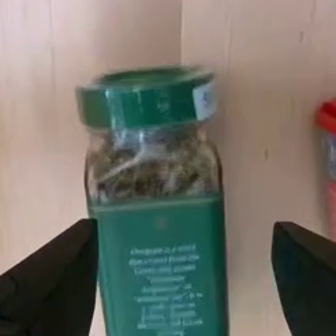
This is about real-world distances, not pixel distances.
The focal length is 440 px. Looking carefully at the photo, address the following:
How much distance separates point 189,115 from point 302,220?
0.092 m

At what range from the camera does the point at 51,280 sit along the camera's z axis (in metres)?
0.071

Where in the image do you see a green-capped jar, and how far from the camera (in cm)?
(156, 235), 12.9 cm

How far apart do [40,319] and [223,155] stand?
12.9cm

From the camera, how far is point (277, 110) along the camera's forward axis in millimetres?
179

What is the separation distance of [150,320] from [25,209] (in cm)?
8.0

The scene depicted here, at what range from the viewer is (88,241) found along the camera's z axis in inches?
3.61

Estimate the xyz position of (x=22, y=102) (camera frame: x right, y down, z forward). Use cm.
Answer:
(-5.8, -2.6, 17.1)

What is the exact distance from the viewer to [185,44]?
0.169 meters

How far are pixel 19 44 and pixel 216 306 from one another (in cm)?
11.8

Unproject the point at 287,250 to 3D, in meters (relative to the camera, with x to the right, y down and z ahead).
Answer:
(0.025, 0.018, 0.097)

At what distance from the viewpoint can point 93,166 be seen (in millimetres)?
131

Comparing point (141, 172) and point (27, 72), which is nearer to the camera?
point (141, 172)

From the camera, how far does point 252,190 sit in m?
0.188

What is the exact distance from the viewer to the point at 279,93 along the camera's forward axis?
0.177 metres

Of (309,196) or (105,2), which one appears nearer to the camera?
(105,2)

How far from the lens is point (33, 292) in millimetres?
67

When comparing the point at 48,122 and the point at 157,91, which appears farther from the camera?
the point at 48,122
